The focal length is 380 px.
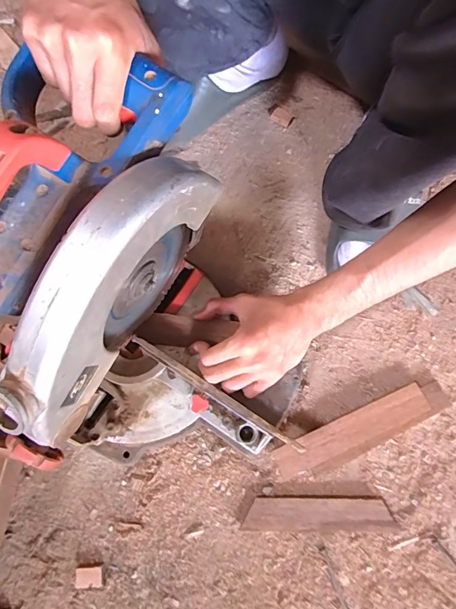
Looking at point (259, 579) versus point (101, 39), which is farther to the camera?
point (259, 579)

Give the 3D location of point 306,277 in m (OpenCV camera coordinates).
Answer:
(0.106, -0.037, 0.518)

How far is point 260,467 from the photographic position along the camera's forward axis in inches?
18.06

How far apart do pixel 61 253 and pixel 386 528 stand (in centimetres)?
45.9

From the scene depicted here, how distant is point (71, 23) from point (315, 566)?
557 mm

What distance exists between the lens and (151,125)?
286mm

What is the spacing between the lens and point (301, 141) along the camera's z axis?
0.57 meters

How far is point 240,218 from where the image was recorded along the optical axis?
0.54 meters

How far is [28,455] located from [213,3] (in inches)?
19.22

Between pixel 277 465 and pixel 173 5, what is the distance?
1.675 feet

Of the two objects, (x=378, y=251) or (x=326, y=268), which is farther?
(x=326, y=268)

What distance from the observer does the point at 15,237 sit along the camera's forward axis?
0.29m

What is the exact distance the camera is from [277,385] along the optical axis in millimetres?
430

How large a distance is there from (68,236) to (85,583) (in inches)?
15.33

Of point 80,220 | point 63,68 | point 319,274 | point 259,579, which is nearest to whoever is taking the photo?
point 80,220

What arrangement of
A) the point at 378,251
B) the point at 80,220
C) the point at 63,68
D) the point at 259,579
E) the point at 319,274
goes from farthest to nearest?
the point at 319,274 > the point at 259,579 > the point at 378,251 > the point at 63,68 > the point at 80,220

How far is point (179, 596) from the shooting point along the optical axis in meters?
0.42

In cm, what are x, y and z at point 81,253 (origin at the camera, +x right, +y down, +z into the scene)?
(-9.4, -3.3, 24.6)

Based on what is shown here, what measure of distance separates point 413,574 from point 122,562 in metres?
0.33

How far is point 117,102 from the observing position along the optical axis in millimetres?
287

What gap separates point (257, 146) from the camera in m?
0.57

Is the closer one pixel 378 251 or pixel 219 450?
pixel 378 251

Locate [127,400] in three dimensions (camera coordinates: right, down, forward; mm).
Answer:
(-112, 107, 429)
